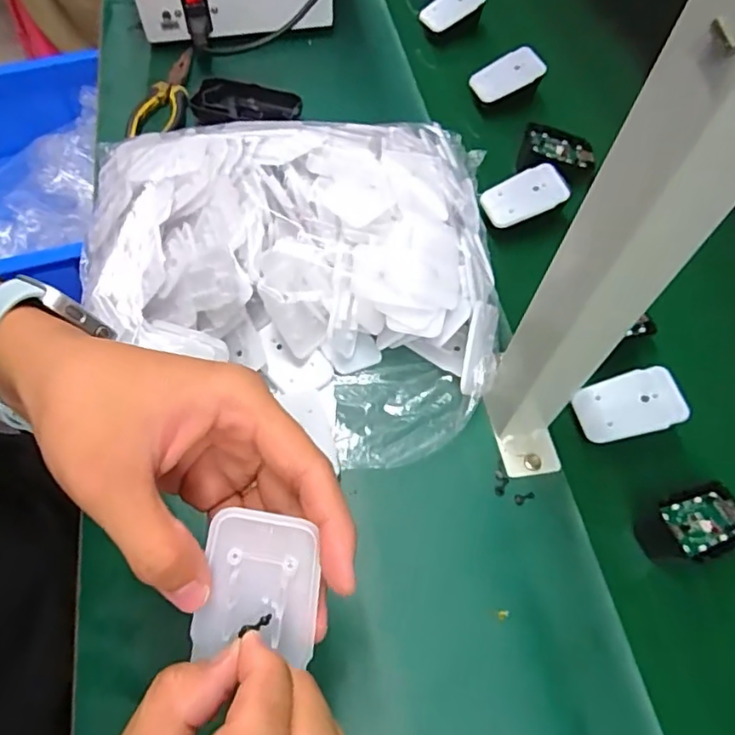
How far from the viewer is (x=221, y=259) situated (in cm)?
41.7

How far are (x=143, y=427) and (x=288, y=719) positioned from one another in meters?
0.11

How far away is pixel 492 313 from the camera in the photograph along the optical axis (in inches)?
17.44

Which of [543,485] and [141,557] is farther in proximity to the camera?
[543,485]

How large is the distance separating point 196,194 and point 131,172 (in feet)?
0.21

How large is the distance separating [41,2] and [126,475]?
161.1cm

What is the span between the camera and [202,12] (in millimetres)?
627

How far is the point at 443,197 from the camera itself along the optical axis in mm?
462

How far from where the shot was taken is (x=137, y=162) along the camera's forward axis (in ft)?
1.60

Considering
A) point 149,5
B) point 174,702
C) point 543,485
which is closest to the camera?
point 174,702

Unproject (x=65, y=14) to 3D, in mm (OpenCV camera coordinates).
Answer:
(-733, -857, 1334)

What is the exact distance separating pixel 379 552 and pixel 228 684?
0.729 feet

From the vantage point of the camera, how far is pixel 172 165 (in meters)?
0.47

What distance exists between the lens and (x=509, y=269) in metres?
0.54

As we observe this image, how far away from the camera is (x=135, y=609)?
0.38m

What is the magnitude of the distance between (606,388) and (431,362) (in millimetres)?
128

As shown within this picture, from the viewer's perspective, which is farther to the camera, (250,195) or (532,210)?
(532,210)

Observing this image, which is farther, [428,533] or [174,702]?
[428,533]

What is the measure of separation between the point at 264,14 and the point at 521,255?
1.330ft

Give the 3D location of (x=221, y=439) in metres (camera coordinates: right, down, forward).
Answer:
(-0.057, 0.028, 0.223)

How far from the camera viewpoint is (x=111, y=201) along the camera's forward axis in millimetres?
466

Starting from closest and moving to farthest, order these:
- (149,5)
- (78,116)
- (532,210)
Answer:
1. (532,210)
2. (149,5)
3. (78,116)

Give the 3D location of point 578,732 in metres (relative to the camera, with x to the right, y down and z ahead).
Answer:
(0.122, 0.214, 0.360)
